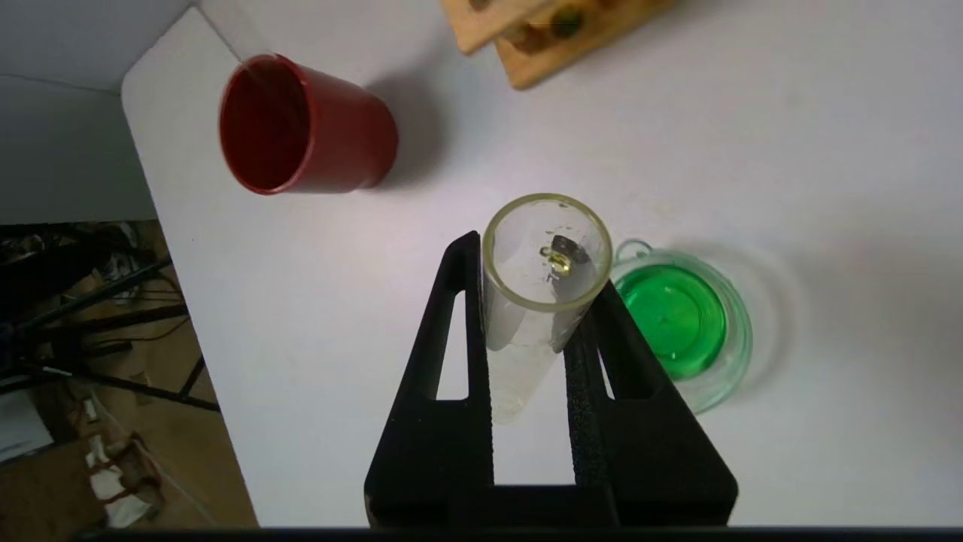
Please, the length of the red cup?
A. 192 millimeters B. 331 millimeters C. 112 millimeters
Answer:
C. 112 millimeters
Range to the red cup?
A. 177 millimeters B. 286 millimeters
Answer:
B. 286 millimeters
Planning a pinch grasp: is the red cup narrower than the 30 millimeters finger gap?
A. No B. Yes
Answer:
A. No
